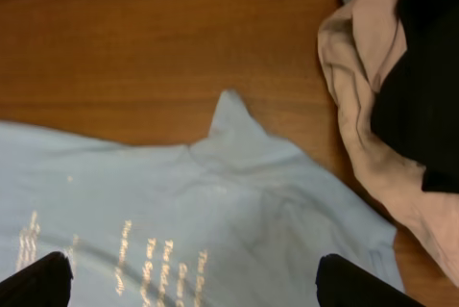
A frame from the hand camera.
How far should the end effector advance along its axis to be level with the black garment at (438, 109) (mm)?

134 millimetres or so.

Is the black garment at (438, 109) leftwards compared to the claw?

no

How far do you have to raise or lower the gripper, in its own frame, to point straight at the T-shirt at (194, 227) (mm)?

Move the gripper 143 millimetres down.

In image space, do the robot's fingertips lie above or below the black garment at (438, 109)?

The robot's fingertips appear below the black garment at (438, 109) in the image.

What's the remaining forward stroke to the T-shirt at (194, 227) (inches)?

8.2 inches from the fingertips.

